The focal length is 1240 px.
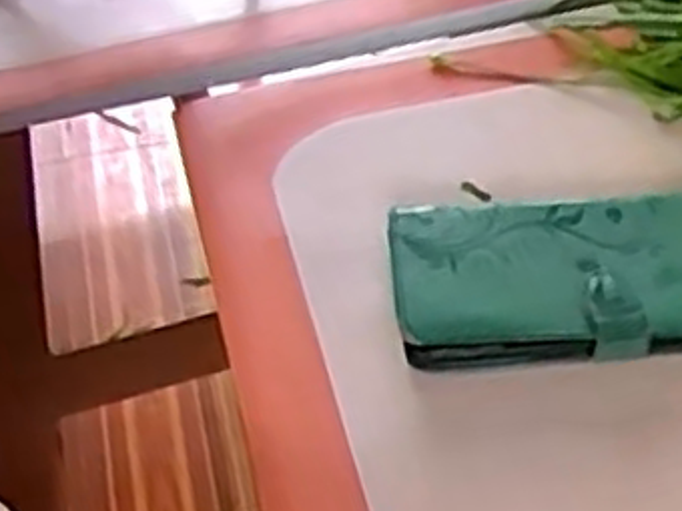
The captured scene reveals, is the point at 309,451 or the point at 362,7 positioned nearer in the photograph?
the point at 309,451

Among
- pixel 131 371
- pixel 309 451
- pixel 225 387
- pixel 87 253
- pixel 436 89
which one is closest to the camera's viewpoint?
pixel 309 451

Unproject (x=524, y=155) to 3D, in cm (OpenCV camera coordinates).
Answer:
(8.3, -4.5, 55.7)

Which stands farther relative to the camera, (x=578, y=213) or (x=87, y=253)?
(x=87, y=253)

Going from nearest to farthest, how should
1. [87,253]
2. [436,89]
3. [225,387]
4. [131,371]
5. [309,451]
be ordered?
[309,451], [436,89], [131,371], [225,387], [87,253]

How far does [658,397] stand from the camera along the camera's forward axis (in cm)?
46.2

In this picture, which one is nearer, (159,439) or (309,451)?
(309,451)

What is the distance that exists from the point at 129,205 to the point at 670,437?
1201 mm

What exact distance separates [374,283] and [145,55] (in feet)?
0.580

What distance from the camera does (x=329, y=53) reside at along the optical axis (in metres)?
0.623

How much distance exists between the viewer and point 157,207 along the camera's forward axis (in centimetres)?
155.8

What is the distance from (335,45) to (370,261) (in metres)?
0.151

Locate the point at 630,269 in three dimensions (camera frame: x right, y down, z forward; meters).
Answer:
(0.114, 0.006, 0.483)

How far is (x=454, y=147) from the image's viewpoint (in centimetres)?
55.7

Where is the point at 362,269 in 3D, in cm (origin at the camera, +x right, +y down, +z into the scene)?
(0.9, 0.6, 51.9)

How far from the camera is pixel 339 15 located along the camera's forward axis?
632mm

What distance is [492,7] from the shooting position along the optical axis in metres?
0.635

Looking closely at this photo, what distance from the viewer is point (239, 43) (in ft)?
2.032

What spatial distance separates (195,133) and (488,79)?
0.467 ft

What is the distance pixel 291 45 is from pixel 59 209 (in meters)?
0.992

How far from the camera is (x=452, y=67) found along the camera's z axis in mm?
596

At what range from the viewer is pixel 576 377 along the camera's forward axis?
472 mm
